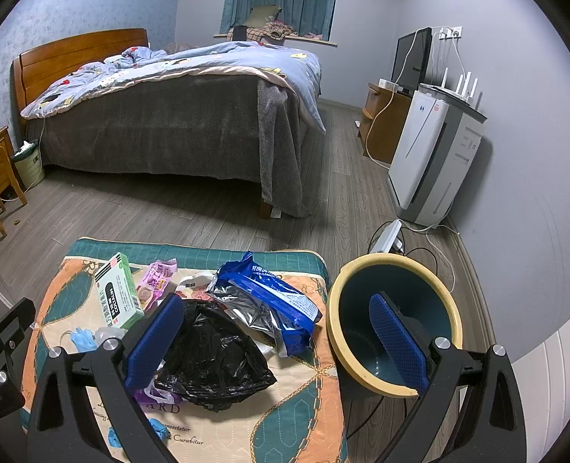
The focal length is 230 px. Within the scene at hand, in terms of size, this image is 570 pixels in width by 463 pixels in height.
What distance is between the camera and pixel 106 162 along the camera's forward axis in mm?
793

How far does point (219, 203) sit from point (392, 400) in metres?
0.868

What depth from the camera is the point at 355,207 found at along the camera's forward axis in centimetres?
97.3

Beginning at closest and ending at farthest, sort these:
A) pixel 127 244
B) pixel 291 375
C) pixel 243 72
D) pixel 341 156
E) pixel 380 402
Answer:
pixel 291 375, pixel 127 244, pixel 380 402, pixel 243 72, pixel 341 156

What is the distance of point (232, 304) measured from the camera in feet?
0.951

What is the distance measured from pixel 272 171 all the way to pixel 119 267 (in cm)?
50.1

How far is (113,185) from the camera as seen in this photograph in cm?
86.8

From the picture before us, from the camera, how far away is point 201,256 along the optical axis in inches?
14.47

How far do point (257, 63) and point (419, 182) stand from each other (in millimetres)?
764

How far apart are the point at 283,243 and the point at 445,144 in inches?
29.17

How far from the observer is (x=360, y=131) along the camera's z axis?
63.61 inches

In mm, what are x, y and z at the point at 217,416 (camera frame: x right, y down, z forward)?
(-78, 223, 202)

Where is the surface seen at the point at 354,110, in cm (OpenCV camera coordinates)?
(91.7, -156.9, 261.8)

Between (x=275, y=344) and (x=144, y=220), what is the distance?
712mm

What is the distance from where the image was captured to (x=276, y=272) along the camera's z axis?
1.198ft

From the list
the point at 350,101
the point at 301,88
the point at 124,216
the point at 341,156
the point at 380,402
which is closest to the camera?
the point at 380,402

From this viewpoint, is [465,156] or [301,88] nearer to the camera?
[301,88]

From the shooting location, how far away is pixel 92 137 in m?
0.718

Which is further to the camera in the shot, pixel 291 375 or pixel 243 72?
pixel 243 72

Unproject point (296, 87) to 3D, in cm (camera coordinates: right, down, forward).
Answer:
(3.8, -42.9, 59.1)

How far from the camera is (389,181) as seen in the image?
1166 millimetres

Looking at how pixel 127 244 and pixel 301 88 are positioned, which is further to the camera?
pixel 301 88

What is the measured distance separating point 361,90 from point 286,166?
2.601 metres
